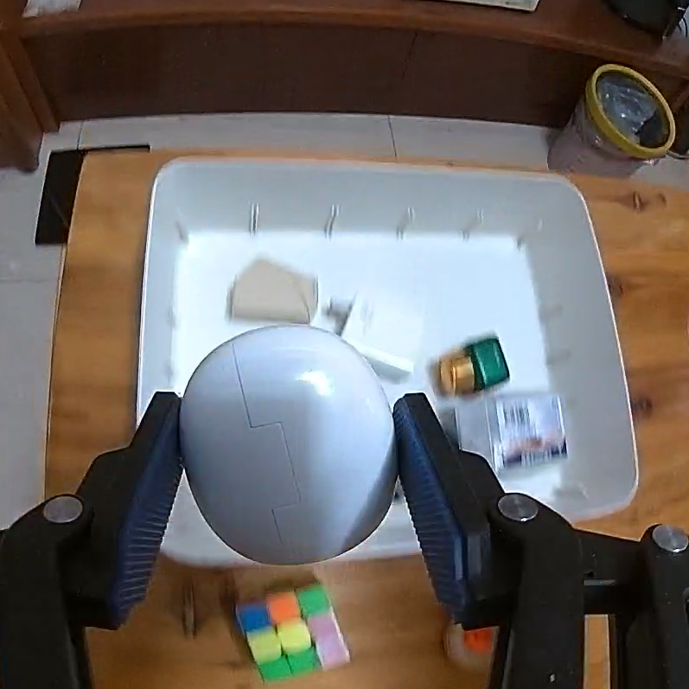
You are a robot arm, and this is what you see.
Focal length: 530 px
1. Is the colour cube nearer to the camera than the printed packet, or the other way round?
colour cube
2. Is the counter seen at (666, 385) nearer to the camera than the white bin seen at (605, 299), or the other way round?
white bin
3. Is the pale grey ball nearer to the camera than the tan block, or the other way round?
pale grey ball
